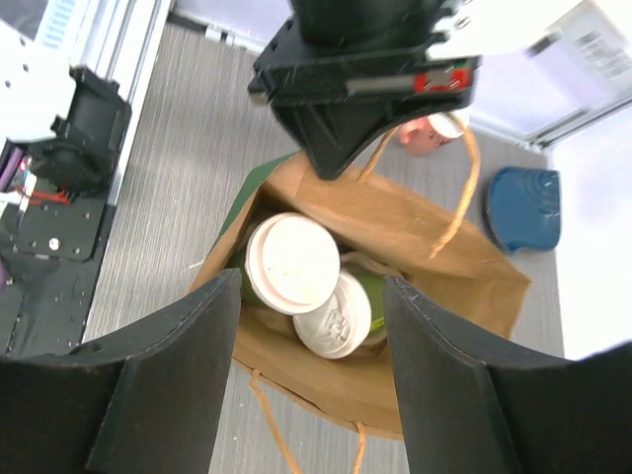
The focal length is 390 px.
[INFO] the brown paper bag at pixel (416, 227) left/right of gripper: Right
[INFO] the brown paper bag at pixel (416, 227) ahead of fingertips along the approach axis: 114 millimeters
